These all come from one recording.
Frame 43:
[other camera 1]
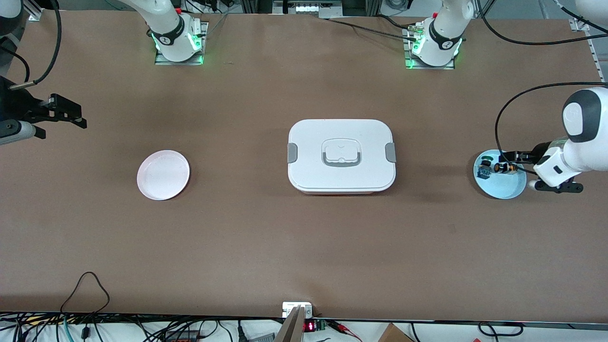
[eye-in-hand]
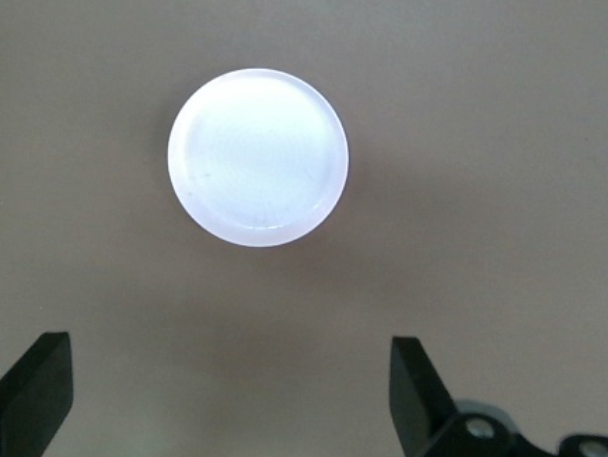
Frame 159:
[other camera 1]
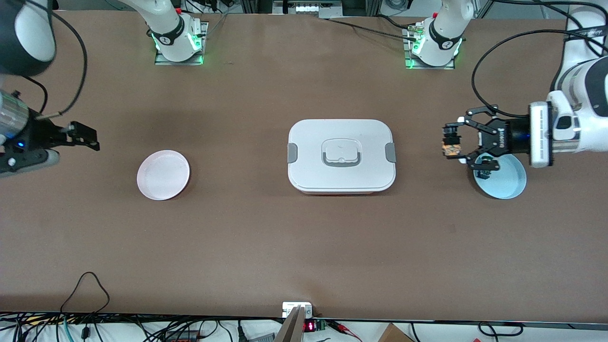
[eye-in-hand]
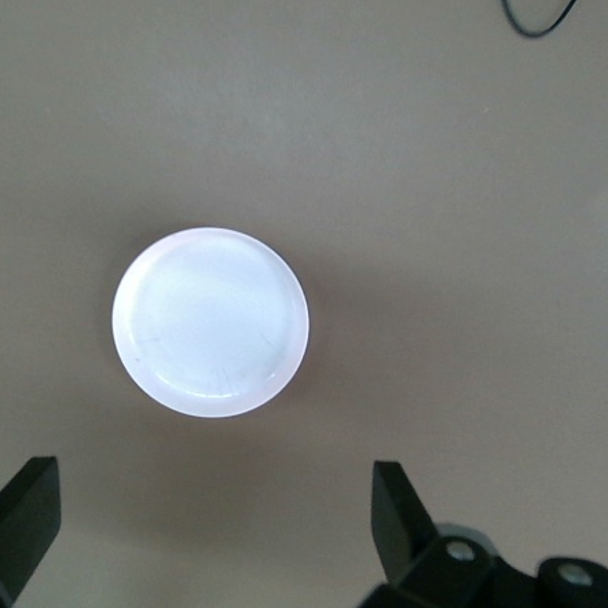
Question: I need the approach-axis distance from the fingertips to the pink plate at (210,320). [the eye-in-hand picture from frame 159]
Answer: ~34.7 cm

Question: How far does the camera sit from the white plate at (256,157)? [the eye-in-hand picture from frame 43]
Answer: ~56.4 cm

